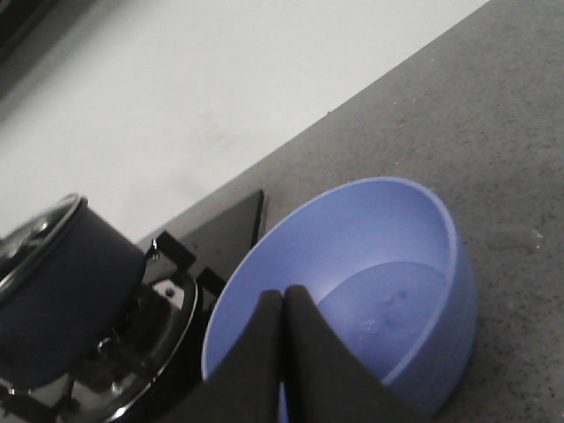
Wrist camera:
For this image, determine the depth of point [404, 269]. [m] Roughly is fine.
0.26 metres
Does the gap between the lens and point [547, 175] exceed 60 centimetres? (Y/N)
N
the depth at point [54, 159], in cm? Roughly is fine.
64 centimetres
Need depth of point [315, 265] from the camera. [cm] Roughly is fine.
29 centimetres
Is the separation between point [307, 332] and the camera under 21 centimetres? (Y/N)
Y
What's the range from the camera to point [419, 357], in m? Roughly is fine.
0.15 metres
